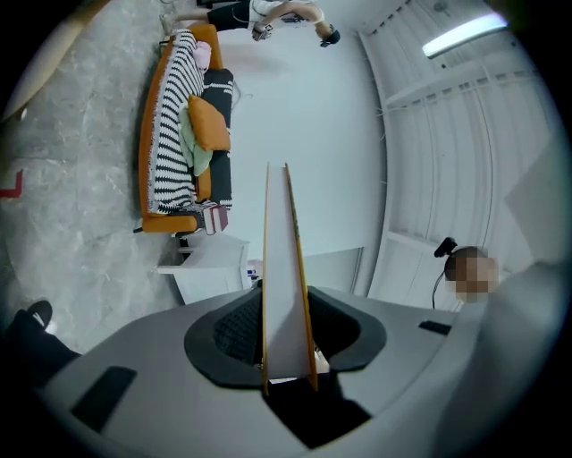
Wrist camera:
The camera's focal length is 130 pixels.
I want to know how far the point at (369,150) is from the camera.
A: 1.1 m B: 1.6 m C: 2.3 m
B
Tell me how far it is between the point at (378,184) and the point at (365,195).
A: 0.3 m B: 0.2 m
A
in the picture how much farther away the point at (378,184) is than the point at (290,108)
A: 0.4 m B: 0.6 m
A
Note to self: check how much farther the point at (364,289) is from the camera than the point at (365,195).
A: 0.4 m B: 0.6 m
A
